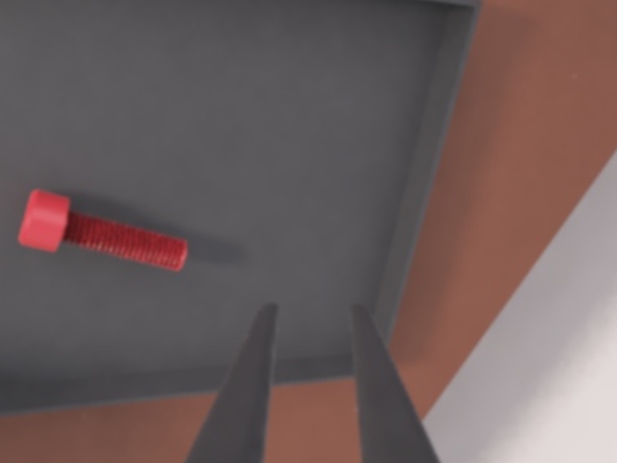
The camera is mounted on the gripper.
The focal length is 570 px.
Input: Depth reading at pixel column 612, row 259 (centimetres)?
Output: About 58.7 centimeters.
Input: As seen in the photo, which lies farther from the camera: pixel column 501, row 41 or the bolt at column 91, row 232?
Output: Pixel column 501, row 41.
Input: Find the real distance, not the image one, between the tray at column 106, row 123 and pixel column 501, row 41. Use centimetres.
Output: About 15.2 centimeters.
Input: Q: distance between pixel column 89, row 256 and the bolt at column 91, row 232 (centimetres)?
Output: About 2.1 centimeters.
